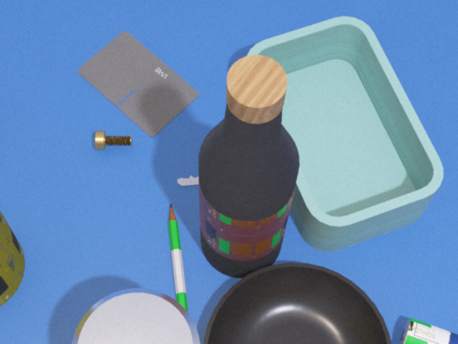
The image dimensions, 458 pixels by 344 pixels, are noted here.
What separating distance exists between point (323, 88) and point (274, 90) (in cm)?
26.9

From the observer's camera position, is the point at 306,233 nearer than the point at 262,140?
No

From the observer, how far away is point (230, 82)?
16.94 inches

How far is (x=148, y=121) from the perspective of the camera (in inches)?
26.71

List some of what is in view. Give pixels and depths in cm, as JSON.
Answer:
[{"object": "bottle", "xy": [247, 171], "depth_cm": 48.2}, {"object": "bin", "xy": [351, 135], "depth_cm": 67.5}]

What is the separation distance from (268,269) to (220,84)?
166mm

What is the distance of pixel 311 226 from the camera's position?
1.998ft

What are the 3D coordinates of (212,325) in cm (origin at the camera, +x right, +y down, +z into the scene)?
(-1.1, 10.3, 58.9)

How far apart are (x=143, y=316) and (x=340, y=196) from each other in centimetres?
21.1

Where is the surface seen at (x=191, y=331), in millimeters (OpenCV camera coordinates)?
(-22, 92, 502)

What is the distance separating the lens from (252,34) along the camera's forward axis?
2.343 feet

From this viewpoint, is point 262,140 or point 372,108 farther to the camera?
point 372,108

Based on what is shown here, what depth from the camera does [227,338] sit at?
0.599 m

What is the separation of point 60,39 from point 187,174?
0.520 feet

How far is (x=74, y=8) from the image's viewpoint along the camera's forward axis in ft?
2.365

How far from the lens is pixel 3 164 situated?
0.662 metres

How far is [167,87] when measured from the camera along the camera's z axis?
69.1cm

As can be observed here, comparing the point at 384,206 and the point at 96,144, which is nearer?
the point at 384,206
